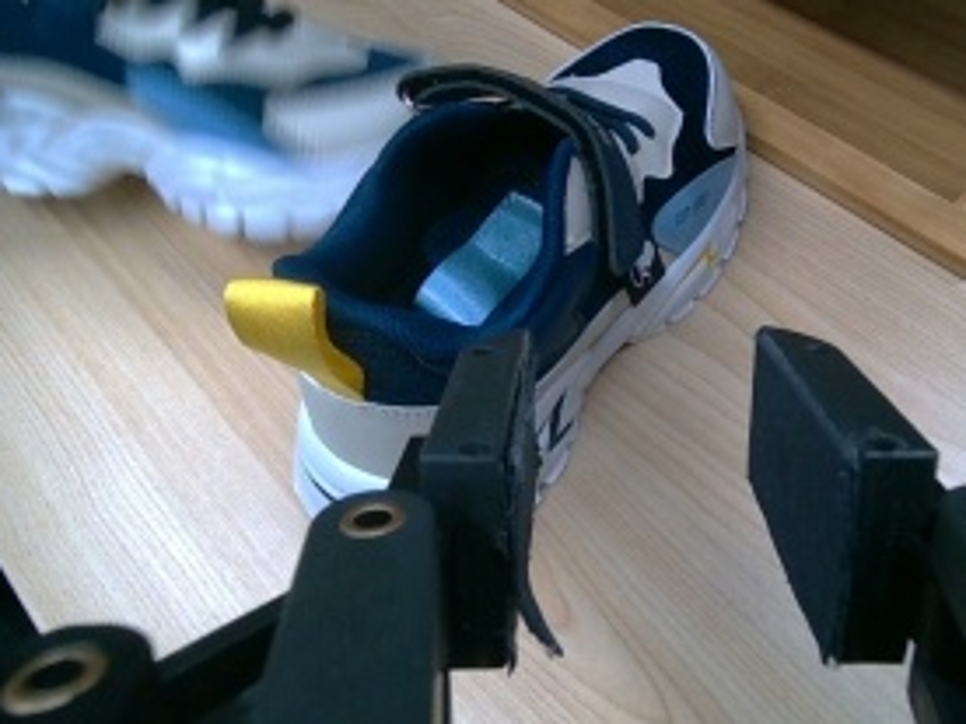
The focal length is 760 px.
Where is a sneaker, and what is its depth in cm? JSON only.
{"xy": [516, 201], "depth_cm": 24.0}
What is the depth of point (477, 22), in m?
0.372
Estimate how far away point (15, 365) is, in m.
0.290
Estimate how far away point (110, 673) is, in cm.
5.4
